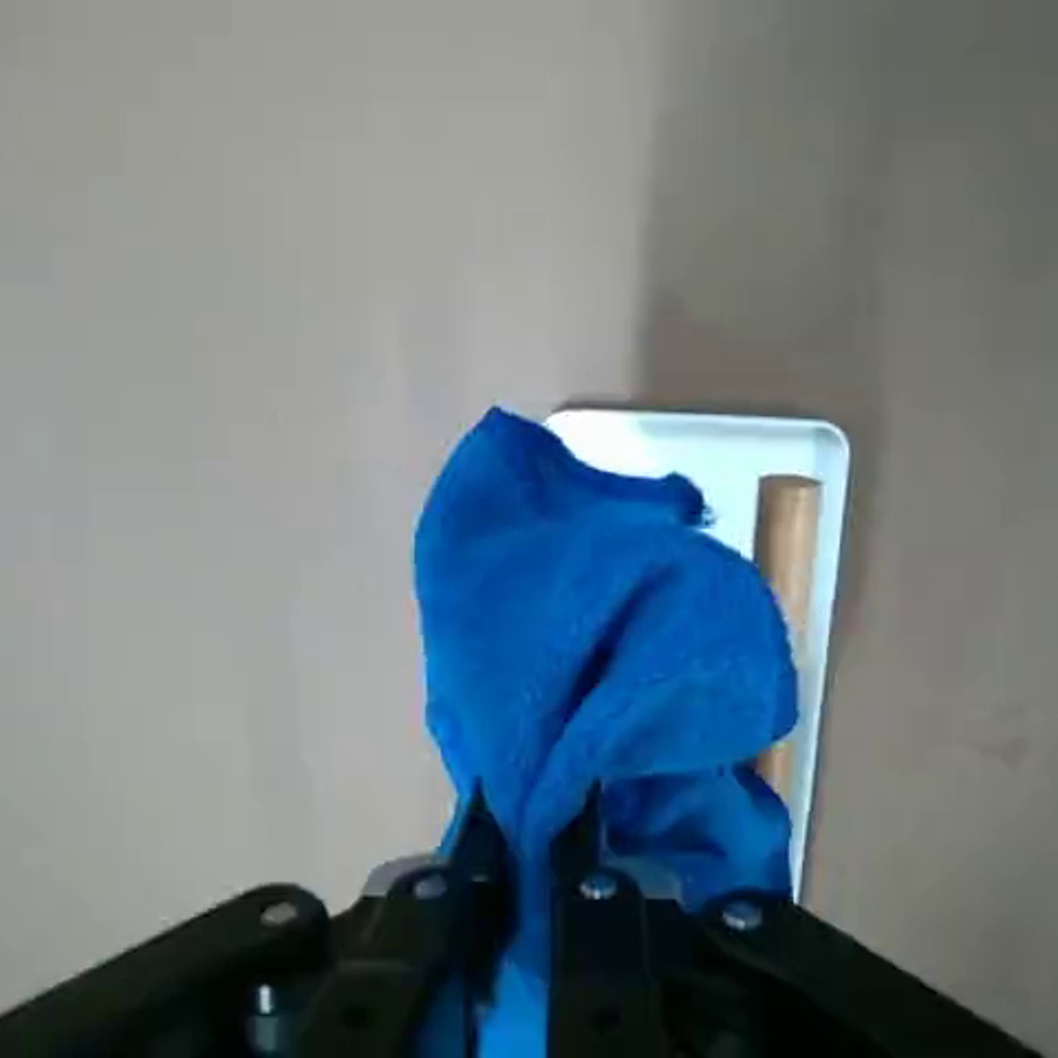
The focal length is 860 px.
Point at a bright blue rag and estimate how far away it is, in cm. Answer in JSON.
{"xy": [605, 644], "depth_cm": 14.6}
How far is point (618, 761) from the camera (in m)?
0.143
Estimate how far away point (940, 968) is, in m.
0.341
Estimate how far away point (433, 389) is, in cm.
30.4
